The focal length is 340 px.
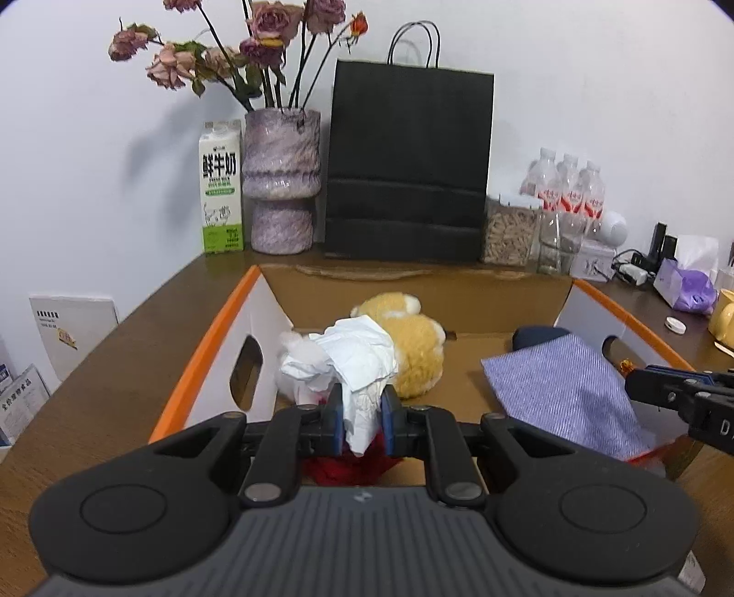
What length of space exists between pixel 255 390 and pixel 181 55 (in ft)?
1.487

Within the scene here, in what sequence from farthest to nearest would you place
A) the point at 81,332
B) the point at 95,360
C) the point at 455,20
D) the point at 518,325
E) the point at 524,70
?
the point at 81,332
the point at 524,70
the point at 455,20
the point at 518,325
the point at 95,360

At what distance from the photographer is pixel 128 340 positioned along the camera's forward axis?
0.297 m

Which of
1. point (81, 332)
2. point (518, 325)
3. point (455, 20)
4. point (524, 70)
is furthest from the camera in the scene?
point (81, 332)

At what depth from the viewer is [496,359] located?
0.259 meters

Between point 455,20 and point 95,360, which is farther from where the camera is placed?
point 455,20

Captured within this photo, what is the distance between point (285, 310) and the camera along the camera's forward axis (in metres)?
0.315

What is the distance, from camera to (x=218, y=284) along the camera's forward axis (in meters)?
0.440

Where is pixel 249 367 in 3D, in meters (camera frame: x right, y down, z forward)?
(-0.075, 0.039, 0.213)

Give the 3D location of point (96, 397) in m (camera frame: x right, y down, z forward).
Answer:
(-0.228, 0.076, 0.217)

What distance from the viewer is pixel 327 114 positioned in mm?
554

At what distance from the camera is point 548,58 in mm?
481

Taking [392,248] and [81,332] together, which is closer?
[392,248]

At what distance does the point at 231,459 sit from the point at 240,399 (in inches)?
4.58

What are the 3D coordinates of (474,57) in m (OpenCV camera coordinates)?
(0.207, -0.474, 0.497)

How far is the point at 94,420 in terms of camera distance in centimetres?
19.4

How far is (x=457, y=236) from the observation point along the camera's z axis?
53.6cm

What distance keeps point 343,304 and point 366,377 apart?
180 mm

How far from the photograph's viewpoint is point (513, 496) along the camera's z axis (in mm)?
54

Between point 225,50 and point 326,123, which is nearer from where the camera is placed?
point 225,50

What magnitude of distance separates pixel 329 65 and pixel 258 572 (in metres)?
0.667

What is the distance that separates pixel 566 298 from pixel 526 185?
366 millimetres

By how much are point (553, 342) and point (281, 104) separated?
48.7 cm
